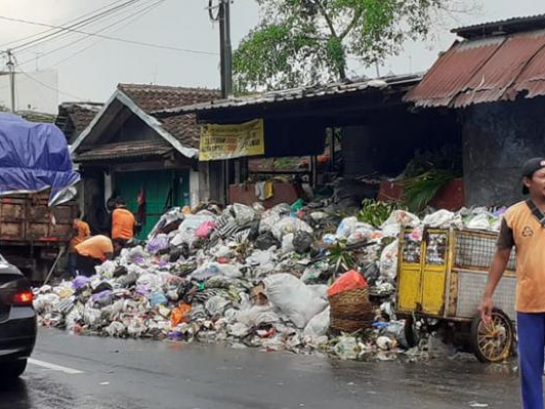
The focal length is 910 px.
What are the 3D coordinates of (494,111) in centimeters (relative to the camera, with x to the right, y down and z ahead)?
(347, -146, 1418)

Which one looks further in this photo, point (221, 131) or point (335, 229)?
point (221, 131)

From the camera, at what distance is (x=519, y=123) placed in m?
13.8

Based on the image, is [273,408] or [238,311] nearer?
[273,408]

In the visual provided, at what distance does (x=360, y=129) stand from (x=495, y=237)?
9.35 m

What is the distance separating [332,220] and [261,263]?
1966 mm

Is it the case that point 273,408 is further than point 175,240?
No

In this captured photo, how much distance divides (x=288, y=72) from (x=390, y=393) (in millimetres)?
20691

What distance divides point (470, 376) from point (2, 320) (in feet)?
14.8

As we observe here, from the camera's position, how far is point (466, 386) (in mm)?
8287

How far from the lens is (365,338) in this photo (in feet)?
36.6

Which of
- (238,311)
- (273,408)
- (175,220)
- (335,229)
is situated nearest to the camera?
(273,408)

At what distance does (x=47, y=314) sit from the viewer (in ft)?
50.9

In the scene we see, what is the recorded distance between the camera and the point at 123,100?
2394cm

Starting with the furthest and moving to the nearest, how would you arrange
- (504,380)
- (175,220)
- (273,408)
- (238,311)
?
(175,220) > (238,311) > (504,380) > (273,408)

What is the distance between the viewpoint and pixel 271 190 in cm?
1905

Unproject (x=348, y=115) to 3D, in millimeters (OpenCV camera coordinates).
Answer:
(1555, -1816, 18459)

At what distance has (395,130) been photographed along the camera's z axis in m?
18.7

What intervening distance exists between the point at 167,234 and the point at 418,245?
9.53 m

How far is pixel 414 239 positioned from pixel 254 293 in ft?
11.6

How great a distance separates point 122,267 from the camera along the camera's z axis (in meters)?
16.5

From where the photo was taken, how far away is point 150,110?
2349 centimetres

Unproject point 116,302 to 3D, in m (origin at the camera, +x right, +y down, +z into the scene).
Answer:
(-2.46, 1.55, 14.24)
